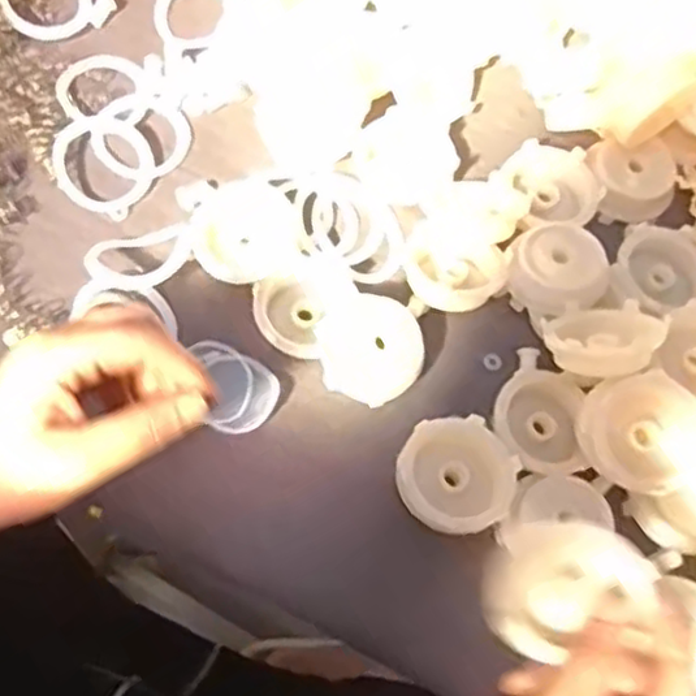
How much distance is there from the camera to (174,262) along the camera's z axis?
16.37 inches

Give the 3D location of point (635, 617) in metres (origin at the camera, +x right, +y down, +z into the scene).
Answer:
(0.107, 0.101, 0.310)

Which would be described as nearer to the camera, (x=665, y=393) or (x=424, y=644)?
(x=424, y=644)

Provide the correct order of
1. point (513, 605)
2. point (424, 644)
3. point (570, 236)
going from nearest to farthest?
point (513, 605), point (424, 644), point (570, 236)

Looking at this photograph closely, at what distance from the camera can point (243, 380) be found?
0.417m

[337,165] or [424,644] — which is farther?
[337,165]

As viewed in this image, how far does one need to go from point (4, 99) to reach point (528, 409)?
32.7cm

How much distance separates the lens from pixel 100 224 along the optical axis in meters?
0.442

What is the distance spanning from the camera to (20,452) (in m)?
0.296

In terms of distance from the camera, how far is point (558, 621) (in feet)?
1.033

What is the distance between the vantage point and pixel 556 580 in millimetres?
320

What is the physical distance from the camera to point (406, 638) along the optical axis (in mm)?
373

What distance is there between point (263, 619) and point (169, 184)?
0.785 metres

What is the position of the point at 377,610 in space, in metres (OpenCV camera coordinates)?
(0.014, 0.125, 0.382)

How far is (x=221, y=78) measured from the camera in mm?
493

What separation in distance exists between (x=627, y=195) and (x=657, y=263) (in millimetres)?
43

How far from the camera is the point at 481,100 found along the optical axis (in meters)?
0.521

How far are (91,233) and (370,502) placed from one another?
0.678ft

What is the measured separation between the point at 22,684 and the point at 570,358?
395 mm

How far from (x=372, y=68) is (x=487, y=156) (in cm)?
8.3

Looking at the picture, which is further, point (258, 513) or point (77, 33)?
point (77, 33)

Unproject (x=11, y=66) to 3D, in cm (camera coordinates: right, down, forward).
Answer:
(-18.9, -15.6, 46.7)

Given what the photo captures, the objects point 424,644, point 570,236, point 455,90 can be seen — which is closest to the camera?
point 424,644
